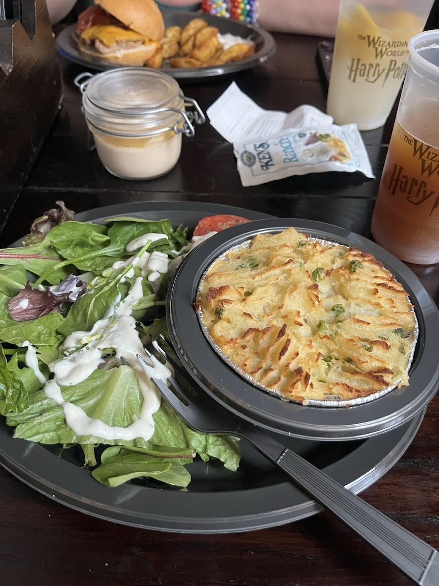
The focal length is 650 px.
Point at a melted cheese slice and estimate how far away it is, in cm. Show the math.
Position in the image: (111, 34)
Opposite edges: (81, 33), (149, 39)
Size in pixels = sqrt((149 - 81)**2 + (39 - 33)**2) = 68 px
Real size ~ 7.4 cm
Distance = focal length * real size / size in pixels = 650 * 7.4 / 68 = 70.7 cm
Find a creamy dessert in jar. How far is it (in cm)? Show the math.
Position in the image: (137, 121)
Opposite edges: (101, 73), (172, 167)
Size in pixels = sqrt((172 - 101)**2 + (167 - 73)**2) = 118 px
Real size ~ 10.3 cm
Distance = focal length * real size / size in pixels = 650 * 10.3 / 118 = 56.7 cm
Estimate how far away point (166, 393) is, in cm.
39.7
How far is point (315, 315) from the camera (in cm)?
41.1
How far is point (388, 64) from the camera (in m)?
0.603
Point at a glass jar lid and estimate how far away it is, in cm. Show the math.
Position in the image: (132, 101)
Opposite edges: (82, 97), (184, 106)
Size in pixels = sqrt((184 - 82)**2 + (106 - 97)**2) = 102 px
Real size ~ 8.8 cm
Distance = focal length * real size / size in pixels = 650 * 8.8 / 102 = 56.1 cm
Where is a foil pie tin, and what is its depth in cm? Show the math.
Position in the image: (270, 390)
Opposite edges: (198, 284), (383, 395)
Size in pixels = sqrt((383 - 198)**2 + (395 - 284)**2) = 216 px
Real size ~ 12.7 cm
Distance = focal length * real size / size in pixels = 650 * 12.7 / 216 = 38.2 cm
